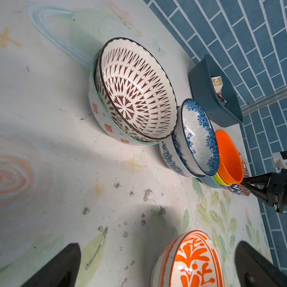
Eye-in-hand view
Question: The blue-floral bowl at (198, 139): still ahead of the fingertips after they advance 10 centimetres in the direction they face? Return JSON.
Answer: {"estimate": true}

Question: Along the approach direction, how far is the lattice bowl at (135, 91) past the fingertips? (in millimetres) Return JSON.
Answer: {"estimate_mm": 182}

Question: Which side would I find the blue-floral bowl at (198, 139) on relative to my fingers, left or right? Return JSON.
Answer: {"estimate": "right"}

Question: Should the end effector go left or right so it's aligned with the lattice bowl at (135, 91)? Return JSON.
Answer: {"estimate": "left"}

